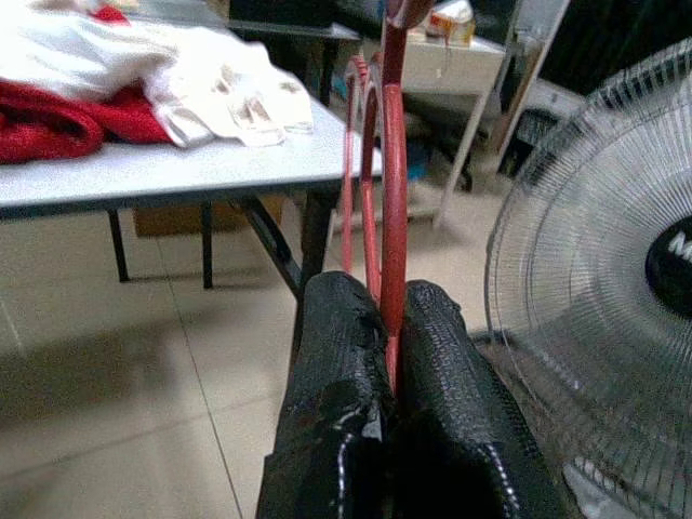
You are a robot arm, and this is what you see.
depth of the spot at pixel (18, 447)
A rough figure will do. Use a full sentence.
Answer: The image puts the spot at pixel (18, 447) at a depth of 34 inches.
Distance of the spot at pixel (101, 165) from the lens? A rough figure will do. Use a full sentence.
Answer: The spot at pixel (101, 165) sits 15 inches from the camera.
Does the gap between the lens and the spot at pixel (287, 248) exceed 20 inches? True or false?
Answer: True
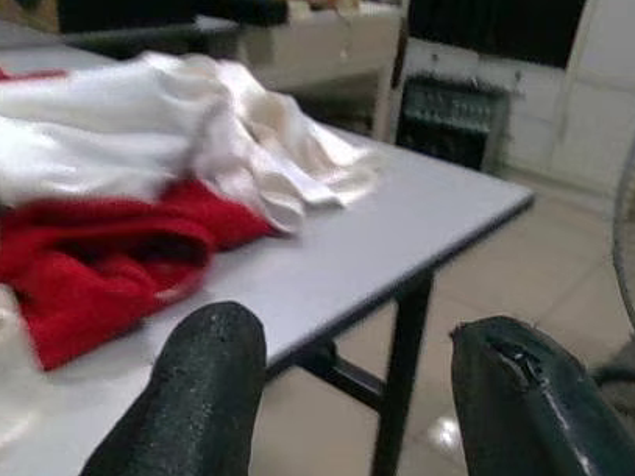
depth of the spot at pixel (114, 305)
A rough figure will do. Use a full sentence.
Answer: The image puts the spot at pixel (114, 305) at a depth of 11 inches.
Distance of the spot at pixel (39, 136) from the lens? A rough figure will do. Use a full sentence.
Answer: The spot at pixel (39, 136) sits 12 inches from the camera.
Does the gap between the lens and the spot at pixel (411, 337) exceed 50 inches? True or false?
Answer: False
